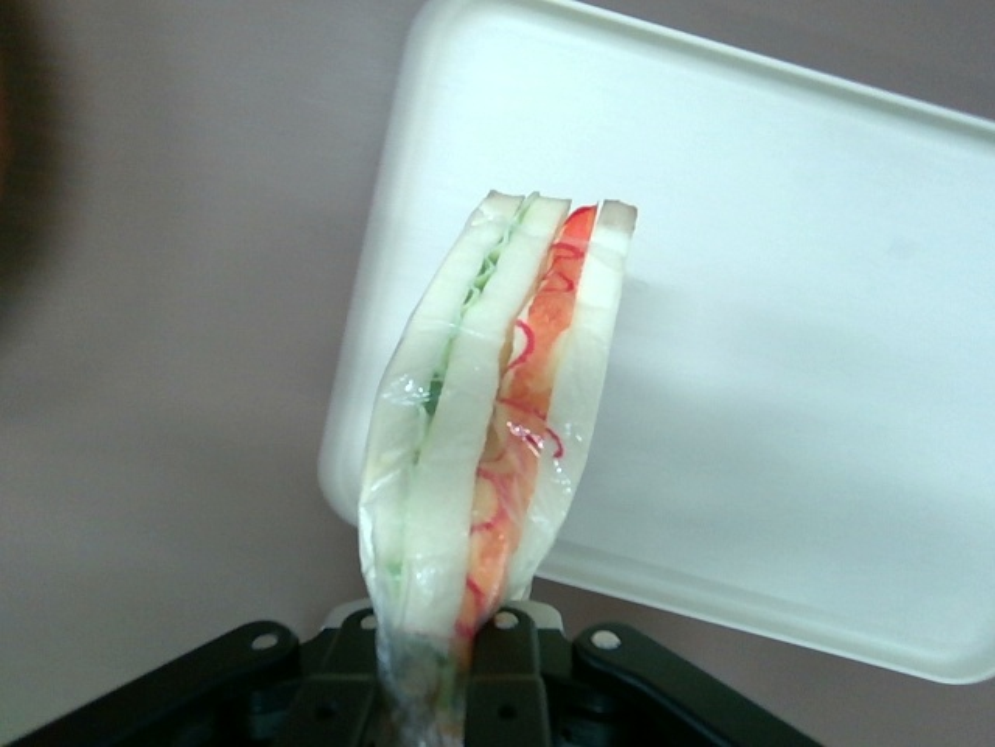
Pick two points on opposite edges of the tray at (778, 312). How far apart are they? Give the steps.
True span ≈ 27.4 cm
Edges: (637, 601), (778, 63)
Apparent span = √((778 - 637)² + (601 - 63)²) = 556 px
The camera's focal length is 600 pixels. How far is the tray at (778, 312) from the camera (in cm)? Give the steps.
Distance = focal length × true span / apparent span = 600 × 27.4 / 556 = 29.6 cm
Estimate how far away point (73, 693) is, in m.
0.364
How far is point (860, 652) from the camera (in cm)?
33.3
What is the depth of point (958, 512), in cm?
31.2
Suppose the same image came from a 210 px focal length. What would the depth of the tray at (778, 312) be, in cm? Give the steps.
Distance = focal length × true span / apparent span = 210 × 27.4 / 556 = 10.3 cm
